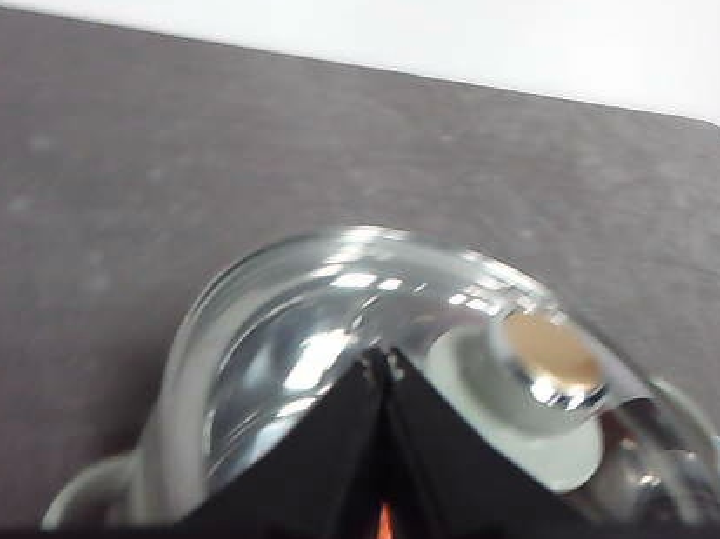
**How far is the lid at (317, 353) in front of your fingers, counting only the gripper's forward direction?**
19.4 cm ahead.

**need to line the fingers up with the lid at (317, 353), which way, left or right?**
Confirmed: left.

